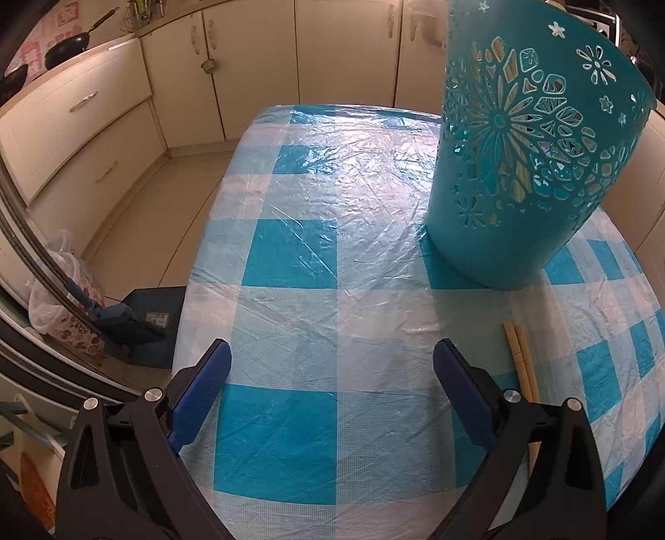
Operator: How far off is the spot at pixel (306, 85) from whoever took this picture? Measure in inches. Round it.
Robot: 31
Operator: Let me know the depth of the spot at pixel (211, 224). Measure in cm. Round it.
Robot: 17
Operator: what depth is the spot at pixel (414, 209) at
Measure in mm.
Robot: 184
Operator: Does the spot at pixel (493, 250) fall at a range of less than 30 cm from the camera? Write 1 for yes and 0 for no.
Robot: 1
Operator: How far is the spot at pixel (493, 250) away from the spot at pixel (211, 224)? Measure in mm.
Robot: 185
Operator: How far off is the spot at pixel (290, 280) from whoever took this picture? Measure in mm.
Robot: 145
